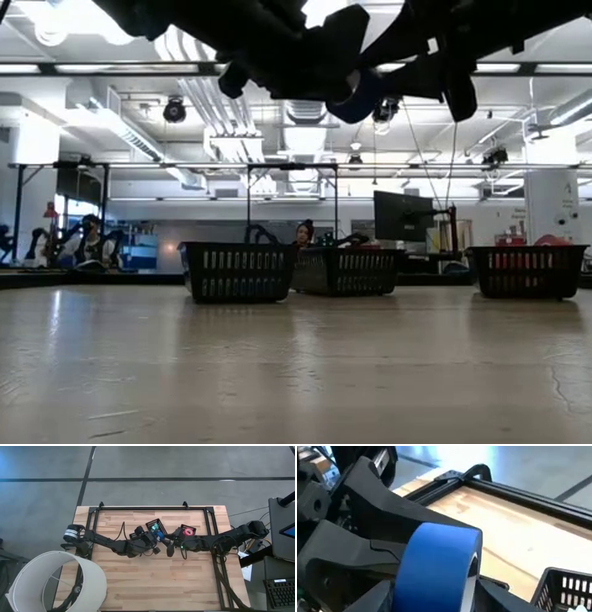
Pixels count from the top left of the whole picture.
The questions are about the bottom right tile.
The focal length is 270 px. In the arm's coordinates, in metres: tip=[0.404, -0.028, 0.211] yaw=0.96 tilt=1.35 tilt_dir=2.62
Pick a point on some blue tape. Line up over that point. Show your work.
Blue tape: at (436, 595)
Spot straight below the gripper: (440, 595)
Error right in the image: about 0.000 m
Error up in the image: about -0.011 m
Image right, in the arm's axes = (cos(yaw), sin(yaw)) = (cos(0.96), sin(0.96)) = (0.574, 0.819)
Image up, in the arm's axes = (-sin(yaw), cos(yaw)) = (-0.819, 0.574)
Move = error right * image right + error up * image up = 0.000 * (0.574, 0.819) + (-0.011) * (-0.819, 0.574) = (0.009, -0.006) m
New position = tip + move = (0.404, -0.028) + (0.009, -0.006) = (0.413, -0.034) m
Distance to move = sqrt(0.009^2 + (-0.006)^2) = 0.011 m
Lined up already (within 0.02 m)? 0.011 < 0.02, so yes
